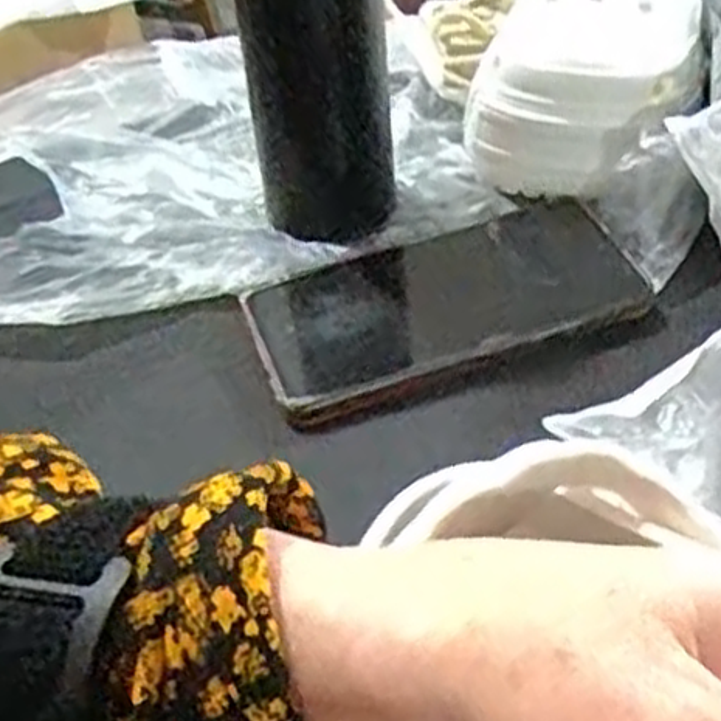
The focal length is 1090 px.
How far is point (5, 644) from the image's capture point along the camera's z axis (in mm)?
222

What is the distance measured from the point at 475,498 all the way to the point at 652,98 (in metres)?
0.285

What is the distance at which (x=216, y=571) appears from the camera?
0.673ft

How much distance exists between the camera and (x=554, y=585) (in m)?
0.198

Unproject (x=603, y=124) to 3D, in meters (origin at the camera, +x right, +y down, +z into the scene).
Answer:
(0.109, -0.106, 0.482)

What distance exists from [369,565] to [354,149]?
0.320 metres

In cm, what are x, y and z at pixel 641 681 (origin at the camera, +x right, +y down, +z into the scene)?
(4.8, 5.5, 18.5)

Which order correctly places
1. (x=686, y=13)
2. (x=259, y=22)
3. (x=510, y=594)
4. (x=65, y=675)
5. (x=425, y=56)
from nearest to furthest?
(x=510, y=594) → (x=65, y=675) → (x=259, y=22) → (x=686, y=13) → (x=425, y=56)

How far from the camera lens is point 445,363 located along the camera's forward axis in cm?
44.1

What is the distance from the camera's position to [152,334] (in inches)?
18.74

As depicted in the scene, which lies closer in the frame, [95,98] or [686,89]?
[686,89]

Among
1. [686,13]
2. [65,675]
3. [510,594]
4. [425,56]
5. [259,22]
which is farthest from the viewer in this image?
[425,56]

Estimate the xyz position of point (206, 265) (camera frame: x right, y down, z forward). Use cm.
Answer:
(-6.9, -4.3, 49.7)

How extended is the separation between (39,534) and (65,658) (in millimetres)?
30

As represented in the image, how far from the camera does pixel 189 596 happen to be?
0.205m

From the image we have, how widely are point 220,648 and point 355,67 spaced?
1.074 feet

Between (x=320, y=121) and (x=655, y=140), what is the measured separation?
0.149 m

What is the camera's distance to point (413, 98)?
57.1 cm

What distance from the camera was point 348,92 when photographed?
482 mm

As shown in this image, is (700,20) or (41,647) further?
(700,20)

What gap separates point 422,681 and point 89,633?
70mm

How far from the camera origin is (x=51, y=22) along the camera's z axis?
1.688 meters
